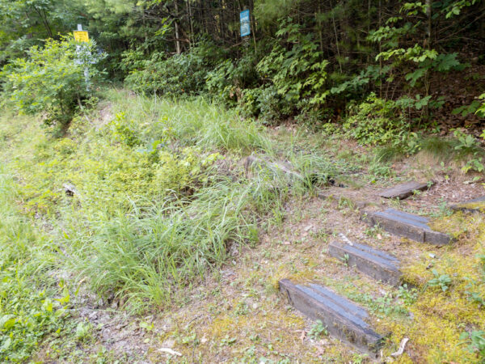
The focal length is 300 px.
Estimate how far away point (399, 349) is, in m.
1.550
